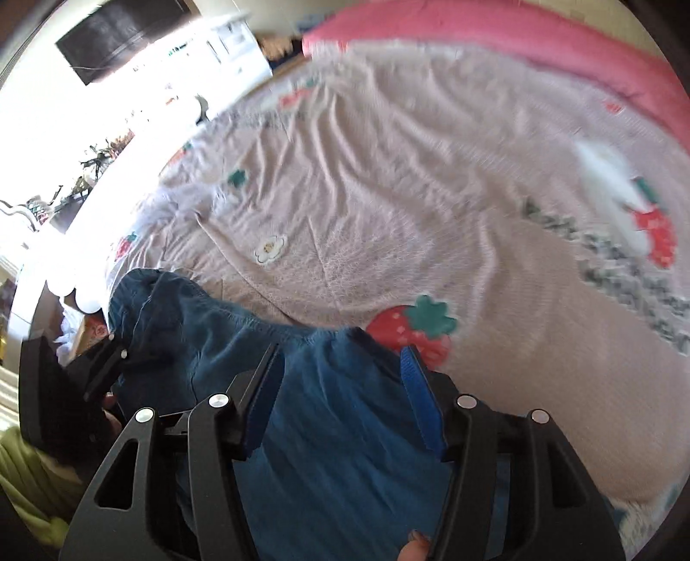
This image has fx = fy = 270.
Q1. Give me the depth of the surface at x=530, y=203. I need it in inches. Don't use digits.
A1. Seven inches.

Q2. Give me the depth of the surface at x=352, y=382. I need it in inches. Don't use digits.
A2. Five inches.

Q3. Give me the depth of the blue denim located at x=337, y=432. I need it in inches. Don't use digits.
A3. Five inches.

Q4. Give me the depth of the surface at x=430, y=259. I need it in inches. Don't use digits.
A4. Seven inches.

